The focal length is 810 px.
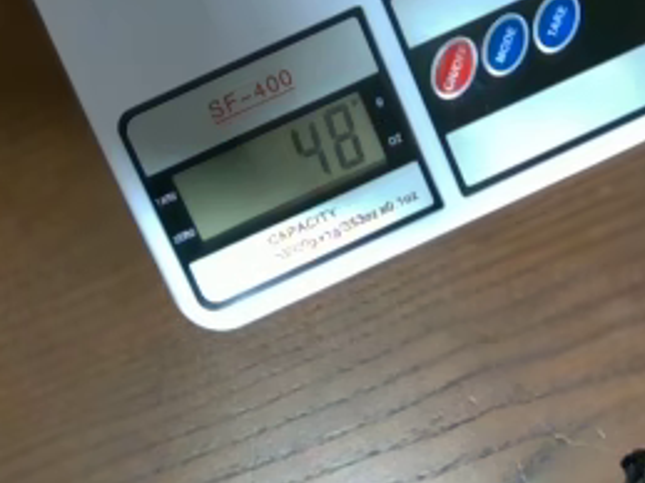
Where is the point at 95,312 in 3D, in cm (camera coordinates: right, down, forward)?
(-6.3, 1.9, 21.8)

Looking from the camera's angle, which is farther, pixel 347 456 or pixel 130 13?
pixel 347 456

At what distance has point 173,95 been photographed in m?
0.198

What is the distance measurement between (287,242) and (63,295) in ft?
0.211

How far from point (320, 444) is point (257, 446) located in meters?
0.017

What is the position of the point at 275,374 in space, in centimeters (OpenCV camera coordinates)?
(-1.4, 3.7, 22.3)

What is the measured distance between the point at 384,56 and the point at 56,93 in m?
0.089

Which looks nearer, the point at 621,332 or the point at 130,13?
the point at 130,13

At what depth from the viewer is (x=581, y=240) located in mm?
232

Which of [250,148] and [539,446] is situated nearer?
[250,148]

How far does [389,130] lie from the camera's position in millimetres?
208

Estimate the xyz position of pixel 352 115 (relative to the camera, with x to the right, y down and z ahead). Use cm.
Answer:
(0.7, -3.2, 20.6)

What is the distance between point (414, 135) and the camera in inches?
8.24

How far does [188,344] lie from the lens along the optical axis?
22.1 centimetres

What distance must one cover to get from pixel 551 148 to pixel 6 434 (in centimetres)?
16.5

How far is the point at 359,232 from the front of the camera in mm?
210

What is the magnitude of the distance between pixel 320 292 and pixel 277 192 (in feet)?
0.112

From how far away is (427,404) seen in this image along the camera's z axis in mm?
228

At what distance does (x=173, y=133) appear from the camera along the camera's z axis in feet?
0.653

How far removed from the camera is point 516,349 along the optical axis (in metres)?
0.230
